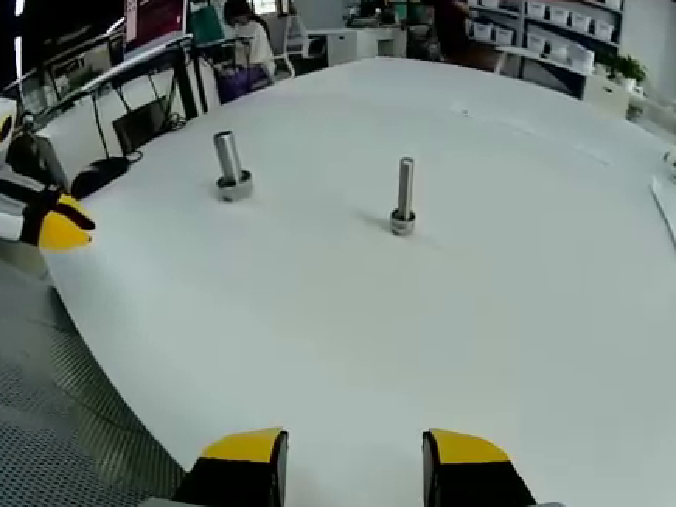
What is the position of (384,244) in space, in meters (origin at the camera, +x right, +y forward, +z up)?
(0.035, 0.247, 0.007)

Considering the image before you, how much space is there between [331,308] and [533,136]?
0.44 m

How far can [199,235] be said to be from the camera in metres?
0.28

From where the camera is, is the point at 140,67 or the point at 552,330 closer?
the point at 552,330

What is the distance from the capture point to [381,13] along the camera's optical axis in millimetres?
3719

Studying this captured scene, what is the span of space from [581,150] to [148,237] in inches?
23.90

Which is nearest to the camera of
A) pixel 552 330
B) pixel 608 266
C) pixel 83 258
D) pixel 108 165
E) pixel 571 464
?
pixel 571 464

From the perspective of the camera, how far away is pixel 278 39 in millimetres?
2643

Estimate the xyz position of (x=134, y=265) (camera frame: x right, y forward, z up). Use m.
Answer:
(-0.185, 0.258, -0.006)

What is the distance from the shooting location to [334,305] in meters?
0.21

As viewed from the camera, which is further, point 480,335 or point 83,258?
point 83,258

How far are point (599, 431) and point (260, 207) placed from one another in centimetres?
31.8

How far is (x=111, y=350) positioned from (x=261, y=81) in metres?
2.51

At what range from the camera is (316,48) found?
3.36 metres

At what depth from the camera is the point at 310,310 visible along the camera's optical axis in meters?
0.20

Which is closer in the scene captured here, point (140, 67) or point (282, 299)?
point (282, 299)

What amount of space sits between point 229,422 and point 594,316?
247mm

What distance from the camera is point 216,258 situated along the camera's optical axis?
0.25m

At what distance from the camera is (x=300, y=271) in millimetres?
232

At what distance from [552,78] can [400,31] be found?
229.2 centimetres

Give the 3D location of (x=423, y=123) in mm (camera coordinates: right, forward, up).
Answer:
(125, 452, 196)

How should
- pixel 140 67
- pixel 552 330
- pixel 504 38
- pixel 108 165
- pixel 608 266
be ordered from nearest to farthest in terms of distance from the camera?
1. pixel 552 330
2. pixel 608 266
3. pixel 108 165
4. pixel 140 67
5. pixel 504 38

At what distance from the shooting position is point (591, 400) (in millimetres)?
135
